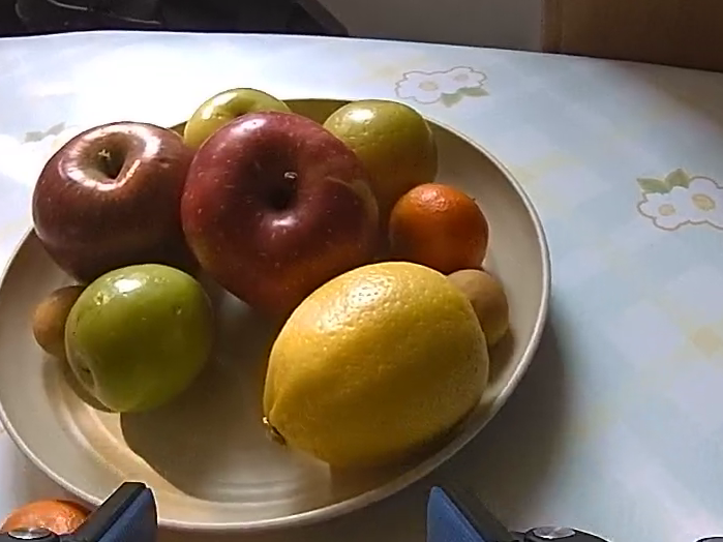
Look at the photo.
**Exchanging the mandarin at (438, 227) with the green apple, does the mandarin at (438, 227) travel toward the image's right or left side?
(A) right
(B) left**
B

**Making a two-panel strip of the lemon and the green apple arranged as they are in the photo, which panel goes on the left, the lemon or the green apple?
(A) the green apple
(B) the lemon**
A

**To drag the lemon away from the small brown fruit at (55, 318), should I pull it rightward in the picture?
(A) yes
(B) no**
A

